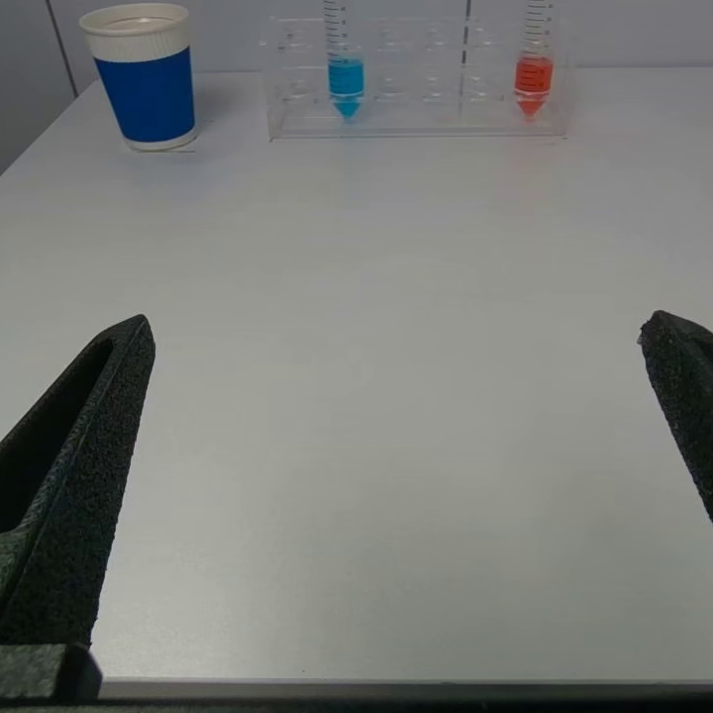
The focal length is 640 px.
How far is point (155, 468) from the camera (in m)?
0.271
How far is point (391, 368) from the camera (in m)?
0.313
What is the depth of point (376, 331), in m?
0.334
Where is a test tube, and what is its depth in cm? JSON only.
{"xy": [346, 65], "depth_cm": 49.5}
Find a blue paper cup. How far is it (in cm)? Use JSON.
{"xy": [139, 33], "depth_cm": 44.7}
